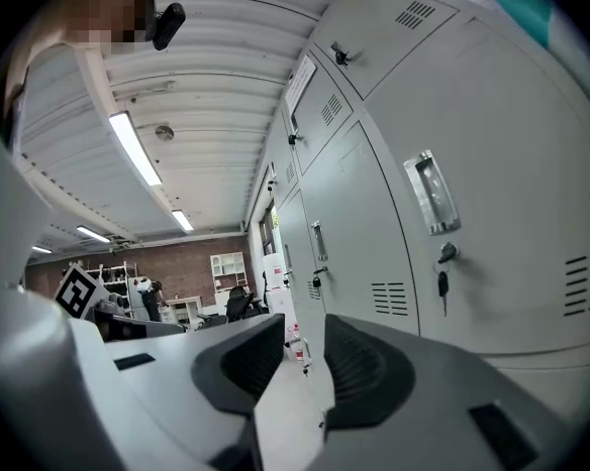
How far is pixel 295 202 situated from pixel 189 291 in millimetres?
4560

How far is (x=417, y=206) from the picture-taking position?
17.9 centimetres

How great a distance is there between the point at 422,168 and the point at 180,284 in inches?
198.20

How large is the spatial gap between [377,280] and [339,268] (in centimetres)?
10.7

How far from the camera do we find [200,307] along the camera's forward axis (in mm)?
3564

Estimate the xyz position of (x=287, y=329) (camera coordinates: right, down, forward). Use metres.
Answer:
(-0.097, 1.101, 1.615)

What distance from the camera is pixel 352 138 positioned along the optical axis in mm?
277

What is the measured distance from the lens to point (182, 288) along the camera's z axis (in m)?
3.590

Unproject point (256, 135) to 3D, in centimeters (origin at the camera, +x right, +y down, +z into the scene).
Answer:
(-53.8, -136.7, 186.8)

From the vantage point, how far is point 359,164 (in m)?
0.272

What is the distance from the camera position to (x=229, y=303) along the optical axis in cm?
171.3

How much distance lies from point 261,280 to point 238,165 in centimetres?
263.2

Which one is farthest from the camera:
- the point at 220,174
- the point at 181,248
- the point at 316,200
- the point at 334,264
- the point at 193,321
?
the point at 181,248

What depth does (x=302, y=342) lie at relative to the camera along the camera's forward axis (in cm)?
62.7

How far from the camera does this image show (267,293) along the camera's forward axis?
1883 mm

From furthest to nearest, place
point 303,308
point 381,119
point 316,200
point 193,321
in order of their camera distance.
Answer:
point 193,321, point 303,308, point 316,200, point 381,119

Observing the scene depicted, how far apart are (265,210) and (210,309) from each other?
120.46 inches

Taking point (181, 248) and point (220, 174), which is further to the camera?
point (181, 248)

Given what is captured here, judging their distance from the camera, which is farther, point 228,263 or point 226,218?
point 226,218

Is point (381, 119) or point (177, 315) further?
point (177, 315)

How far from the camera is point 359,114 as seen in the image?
248mm

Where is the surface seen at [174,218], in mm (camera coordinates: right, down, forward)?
(-2648, -396, 2883)

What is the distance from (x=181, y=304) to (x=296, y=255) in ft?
15.870
